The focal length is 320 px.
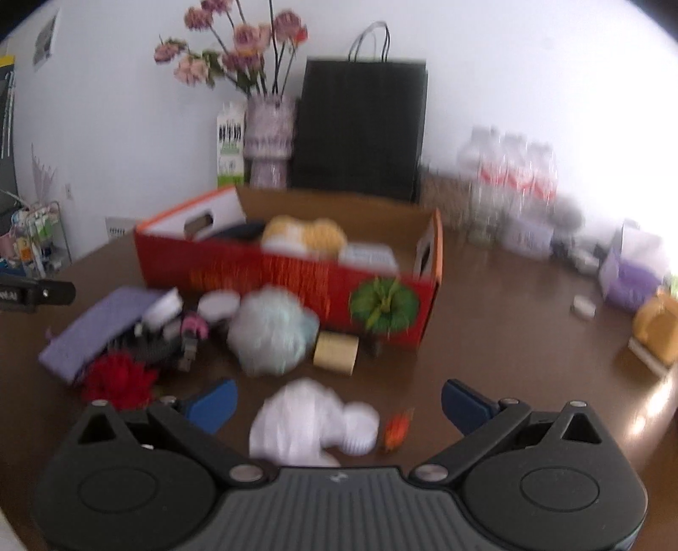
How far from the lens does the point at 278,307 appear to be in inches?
8.96

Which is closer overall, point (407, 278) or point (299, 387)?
point (299, 387)

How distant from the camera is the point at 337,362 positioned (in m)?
0.24

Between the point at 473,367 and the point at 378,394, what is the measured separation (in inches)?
3.82

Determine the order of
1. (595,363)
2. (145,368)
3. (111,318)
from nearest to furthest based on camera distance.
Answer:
(145,368)
(111,318)
(595,363)

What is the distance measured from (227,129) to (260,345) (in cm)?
65.6

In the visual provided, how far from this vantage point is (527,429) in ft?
0.25

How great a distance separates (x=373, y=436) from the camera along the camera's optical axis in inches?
7.54

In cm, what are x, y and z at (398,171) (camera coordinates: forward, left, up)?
(56.8, -11.4, 26.1)

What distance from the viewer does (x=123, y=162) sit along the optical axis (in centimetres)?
90.3

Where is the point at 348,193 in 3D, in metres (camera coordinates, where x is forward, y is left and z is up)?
(0.624, -0.017, 0.233)

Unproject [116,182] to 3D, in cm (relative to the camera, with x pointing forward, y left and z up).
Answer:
(96.1, 89.8, 49.7)

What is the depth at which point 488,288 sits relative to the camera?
39.5cm

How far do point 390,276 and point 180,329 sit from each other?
175 mm

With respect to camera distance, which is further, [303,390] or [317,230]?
[317,230]

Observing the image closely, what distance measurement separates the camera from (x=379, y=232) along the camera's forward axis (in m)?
0.46

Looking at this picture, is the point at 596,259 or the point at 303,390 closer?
the point at 303,390

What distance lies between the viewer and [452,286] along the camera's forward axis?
0.39 metres

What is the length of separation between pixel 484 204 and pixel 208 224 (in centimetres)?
50.8

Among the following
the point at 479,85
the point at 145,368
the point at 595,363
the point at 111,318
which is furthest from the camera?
the point at 479,85

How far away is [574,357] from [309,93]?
65.4 cm

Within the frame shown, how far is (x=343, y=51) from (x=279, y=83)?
0.17 metres

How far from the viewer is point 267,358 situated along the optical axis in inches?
8.77
